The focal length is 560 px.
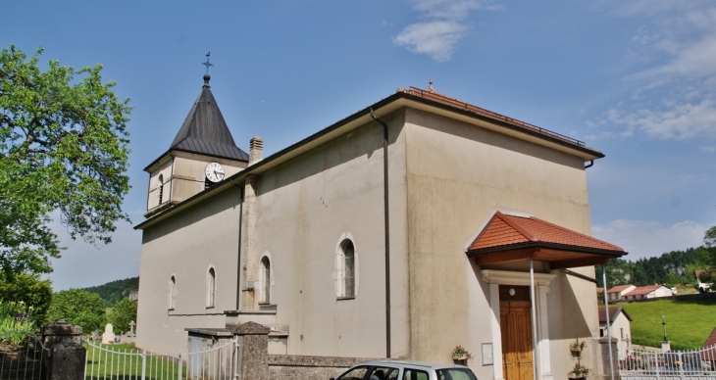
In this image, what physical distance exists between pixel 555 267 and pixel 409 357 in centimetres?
545

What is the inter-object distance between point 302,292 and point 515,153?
723 centimetres

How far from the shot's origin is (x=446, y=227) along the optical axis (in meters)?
13.2

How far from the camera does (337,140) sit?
1552cm

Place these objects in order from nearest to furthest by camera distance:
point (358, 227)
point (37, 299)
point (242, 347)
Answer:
point (242, 347) < point (358, 227) < point (37, 299)

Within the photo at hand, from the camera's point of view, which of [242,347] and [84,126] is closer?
[242,347]

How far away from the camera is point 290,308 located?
1670 cm

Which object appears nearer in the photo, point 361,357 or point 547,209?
point 361,357

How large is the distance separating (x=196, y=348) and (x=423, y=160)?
888cm

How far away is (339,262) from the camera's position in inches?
587

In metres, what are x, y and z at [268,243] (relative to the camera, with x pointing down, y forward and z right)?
(1.76, 18.36, -2.96)

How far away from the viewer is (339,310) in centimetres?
1450

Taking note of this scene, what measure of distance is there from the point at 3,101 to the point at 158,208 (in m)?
17.3

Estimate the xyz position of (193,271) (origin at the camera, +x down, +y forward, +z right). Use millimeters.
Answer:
(3520, 23938, -7061)

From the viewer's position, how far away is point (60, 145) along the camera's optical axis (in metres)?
15.0

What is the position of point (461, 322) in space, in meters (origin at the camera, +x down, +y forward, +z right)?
(3.06, 12.84, 2.38)

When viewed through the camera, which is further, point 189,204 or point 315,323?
point 189,204

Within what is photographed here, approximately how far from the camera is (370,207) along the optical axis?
14.0 meters

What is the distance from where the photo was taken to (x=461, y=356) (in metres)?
12.4

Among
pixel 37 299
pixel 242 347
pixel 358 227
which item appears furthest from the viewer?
pixel 37 299

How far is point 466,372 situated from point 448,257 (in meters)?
4.20

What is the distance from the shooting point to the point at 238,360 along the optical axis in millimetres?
11836

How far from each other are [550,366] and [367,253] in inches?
224
